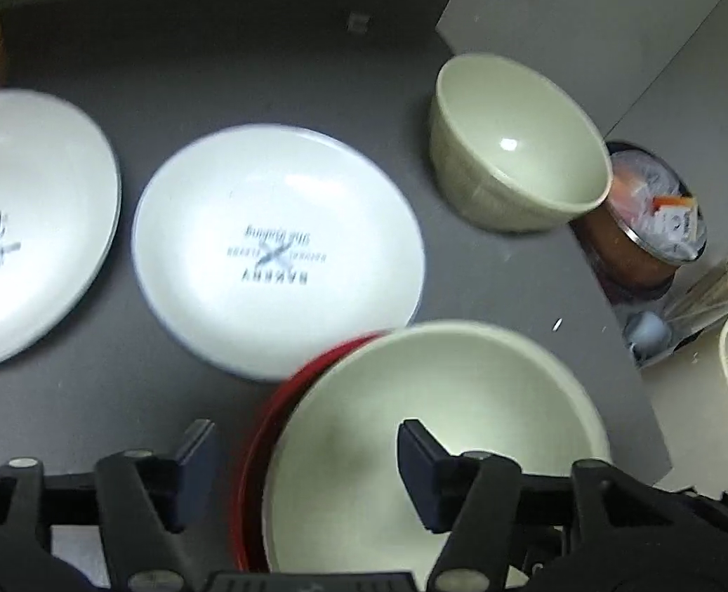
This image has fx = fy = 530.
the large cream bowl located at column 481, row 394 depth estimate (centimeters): 21.9
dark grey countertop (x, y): column 189, row 70
